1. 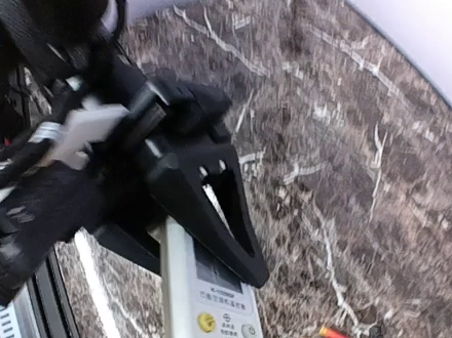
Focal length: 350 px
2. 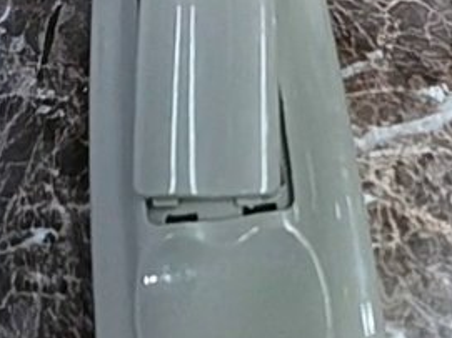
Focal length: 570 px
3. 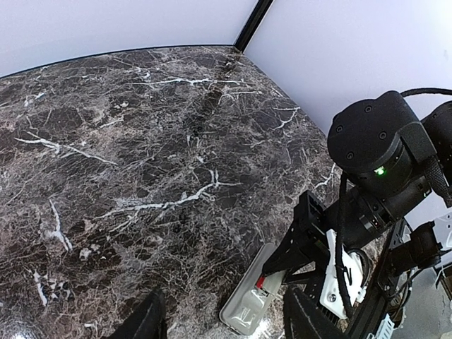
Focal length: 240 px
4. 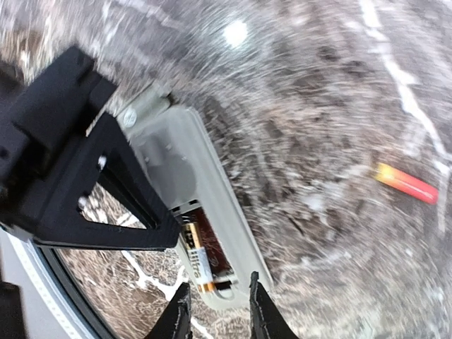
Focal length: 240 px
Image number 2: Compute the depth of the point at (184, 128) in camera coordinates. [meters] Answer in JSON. {"value_m": 0.092}
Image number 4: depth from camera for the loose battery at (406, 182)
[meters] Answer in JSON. {"value_m": 0.107}
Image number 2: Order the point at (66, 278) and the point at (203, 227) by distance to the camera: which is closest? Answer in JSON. {"value": "point at (203, 227)"}
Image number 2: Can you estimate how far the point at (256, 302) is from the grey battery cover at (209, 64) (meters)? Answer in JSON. {"value_m": 0.039}
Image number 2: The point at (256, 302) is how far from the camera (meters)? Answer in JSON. {"value_m": 0.085}
